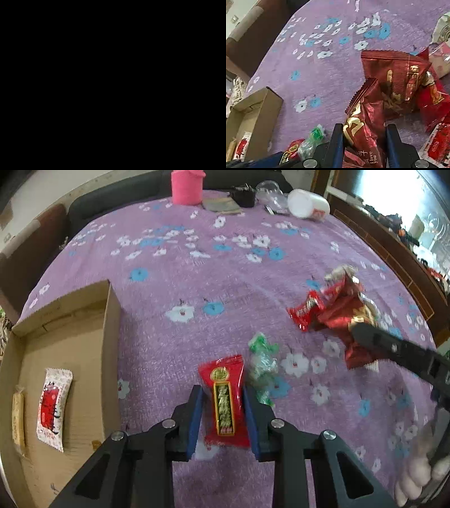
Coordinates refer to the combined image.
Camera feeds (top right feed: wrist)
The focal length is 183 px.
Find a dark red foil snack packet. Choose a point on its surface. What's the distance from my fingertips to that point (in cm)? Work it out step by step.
Where the fingertips would meet: at (364, 132), depth: about 12.9 cm
Dark red foil snack packet: at (366, 129), depth: about 10.6 cm
Forward = object depth - fingertip depth = 10.6 - 12.9 = -2.3 cm
Right of the fingertips: about 0.1 cm
Down from the fingertips: about -0.8 cm
Total distance = sqrt(forward^2 + right^2 + down^2) = sqrt((-2.3)^2 + 0.1^2 + (-0.8)^2) = 2.4 cm
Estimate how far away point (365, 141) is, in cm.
10.3
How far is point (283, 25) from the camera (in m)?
1.550
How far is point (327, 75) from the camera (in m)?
0.263
